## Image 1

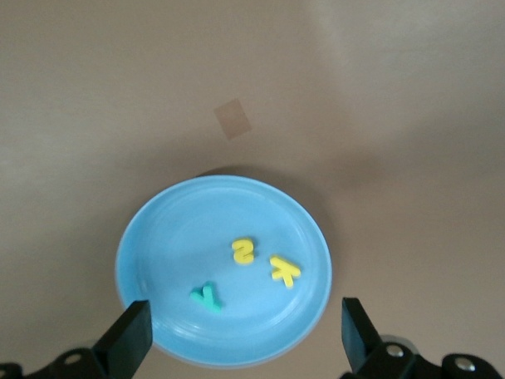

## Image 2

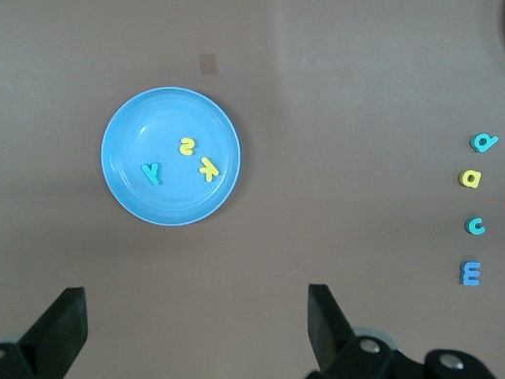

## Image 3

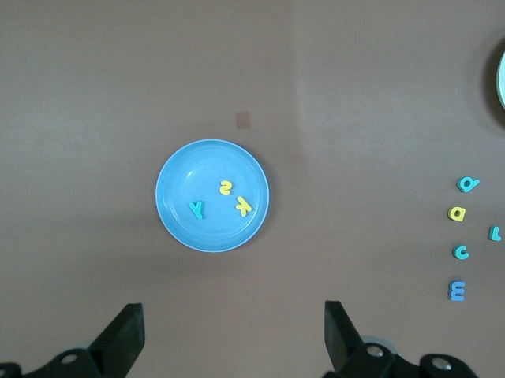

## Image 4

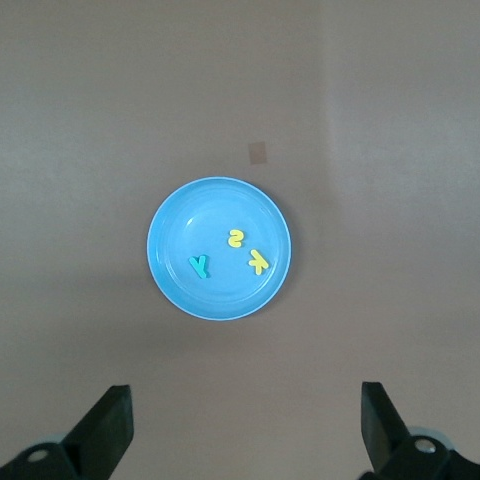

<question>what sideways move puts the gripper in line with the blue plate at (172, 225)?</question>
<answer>left by 13.1 cm</answer>
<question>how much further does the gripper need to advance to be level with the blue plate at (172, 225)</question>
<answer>around 38.2 cm</answer>
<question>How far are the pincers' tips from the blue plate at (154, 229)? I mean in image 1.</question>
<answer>around 16.4 cm</answer>
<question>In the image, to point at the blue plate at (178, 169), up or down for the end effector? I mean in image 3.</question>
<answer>up</answer>
